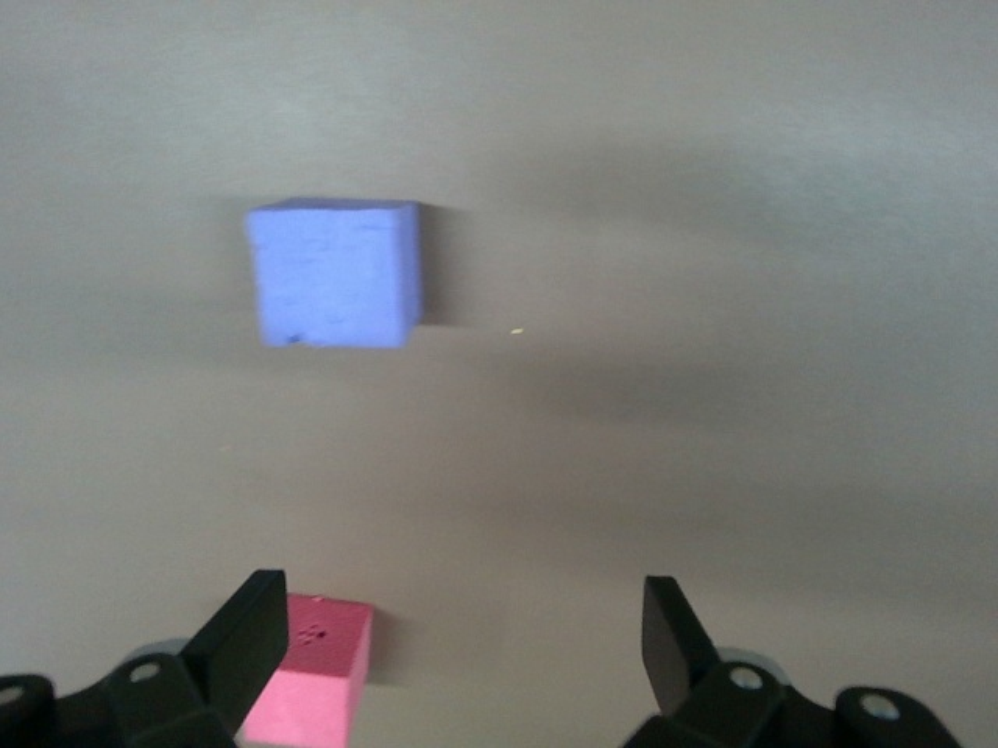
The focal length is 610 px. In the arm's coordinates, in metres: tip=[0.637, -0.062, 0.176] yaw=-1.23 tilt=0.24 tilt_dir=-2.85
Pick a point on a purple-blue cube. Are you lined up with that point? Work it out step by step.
Purple-blue cube: pixel (334, 261)
Spot straight below the gripper: (488, 388)
Error right in the picture ≈ -0.061 m
Error up in the picture ≈ 0.079 m
Picture right, in the arm's axes = (cos(yaw), sin(yaw)) = (cos(-1.23), sin(-1.23)) = (0.334, -0.942)
Picture up, in the arm's axes = (-sin(yaw), cos(yaw)) = (0.942, 0.334)
Move = error right × picture right + error up × picture up = -0.061 × (0.334, -0.942) + 0.079 × (0.942, 0.334) = (0.054, 0.084) m
Goal = tip + move = (0.637, -0.062) + (0.054, 0.084) = (0.691, 0.022) m
Length of the move = √(0.054² + 0.084²) = 0.100 m
Lined up (within 0.02 m)? 0.100 ≥ 0.02, so no
